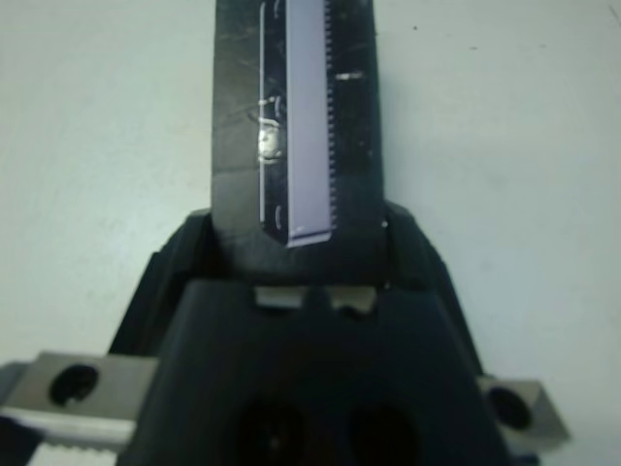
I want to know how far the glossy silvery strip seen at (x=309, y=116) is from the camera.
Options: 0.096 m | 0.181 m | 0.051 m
0.096 m
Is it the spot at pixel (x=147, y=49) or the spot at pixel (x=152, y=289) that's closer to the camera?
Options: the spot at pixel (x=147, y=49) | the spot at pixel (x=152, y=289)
the spot at pixel (x=152, y=289)
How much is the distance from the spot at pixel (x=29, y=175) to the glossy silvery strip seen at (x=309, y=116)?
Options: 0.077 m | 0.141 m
0.141 m
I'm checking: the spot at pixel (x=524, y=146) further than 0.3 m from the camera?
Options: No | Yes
No
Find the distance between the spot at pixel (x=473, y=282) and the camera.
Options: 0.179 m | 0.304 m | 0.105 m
0.105 m
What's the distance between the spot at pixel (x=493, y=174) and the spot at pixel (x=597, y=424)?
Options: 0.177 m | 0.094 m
0.094 m
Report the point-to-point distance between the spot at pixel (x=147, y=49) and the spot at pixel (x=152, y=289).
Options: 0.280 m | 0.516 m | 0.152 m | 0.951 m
0.152 m
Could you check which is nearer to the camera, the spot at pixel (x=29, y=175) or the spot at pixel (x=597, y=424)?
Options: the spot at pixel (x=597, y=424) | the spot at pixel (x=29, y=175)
the spot at pixel (x=597, y=424)
